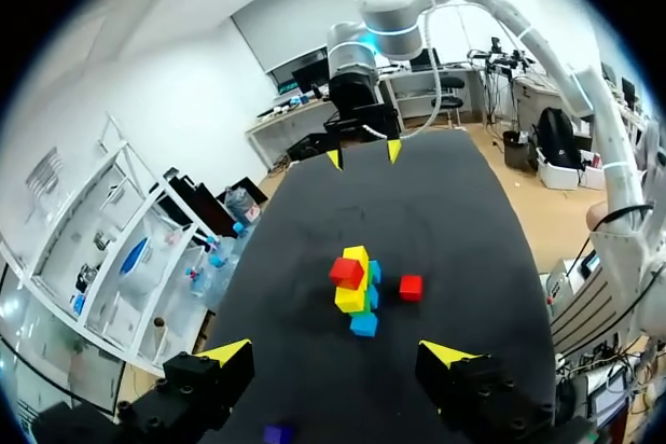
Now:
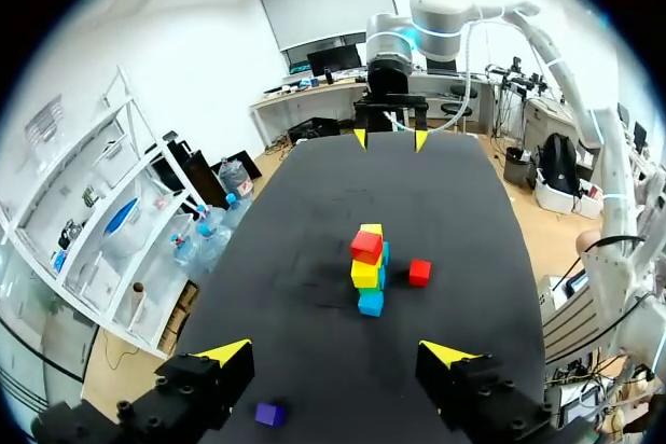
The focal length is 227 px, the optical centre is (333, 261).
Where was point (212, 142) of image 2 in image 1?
[213, 173]
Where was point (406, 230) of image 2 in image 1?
[397, 242]
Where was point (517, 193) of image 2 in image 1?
[521, 177]
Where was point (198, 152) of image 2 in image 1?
[201, 185]
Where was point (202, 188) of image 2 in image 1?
[209, 219]
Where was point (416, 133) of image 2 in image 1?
[388, 143]
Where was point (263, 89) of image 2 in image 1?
[256, 114]
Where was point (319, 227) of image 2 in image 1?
[313, 251]
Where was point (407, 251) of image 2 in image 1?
[399, 265]
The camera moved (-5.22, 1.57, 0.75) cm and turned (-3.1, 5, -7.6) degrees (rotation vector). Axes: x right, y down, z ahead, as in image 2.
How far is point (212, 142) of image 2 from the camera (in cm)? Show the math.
In image 1: (213, 173)
Lens distortion: too large to triangulate
Depth by eye ≈ 203.0 cm
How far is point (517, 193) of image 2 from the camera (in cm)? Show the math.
In image 1: (521, 177)
Lens distortion: too large to triangulate
Depth by eye ≈ 134.9 cm
